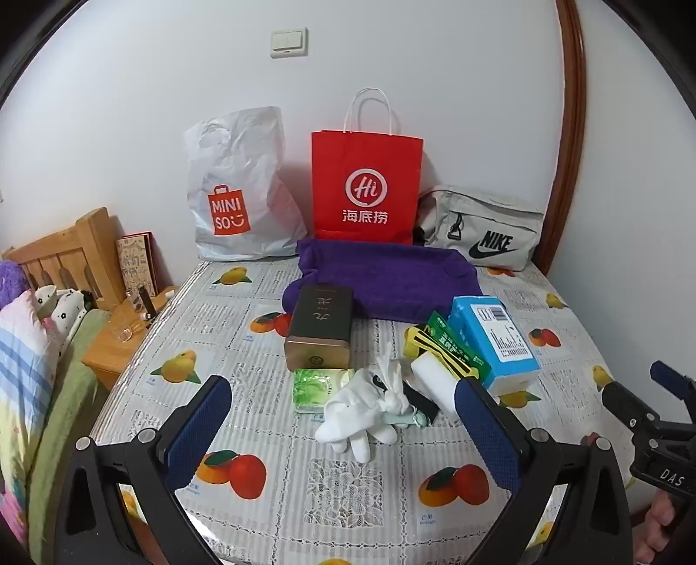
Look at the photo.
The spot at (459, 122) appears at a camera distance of 51.9 centimetres.
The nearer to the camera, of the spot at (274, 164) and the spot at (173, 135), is the spot at (274, 164).
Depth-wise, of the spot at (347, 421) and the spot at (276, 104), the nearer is the spot at (347, 421).
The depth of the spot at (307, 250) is 54.0 centimetres.
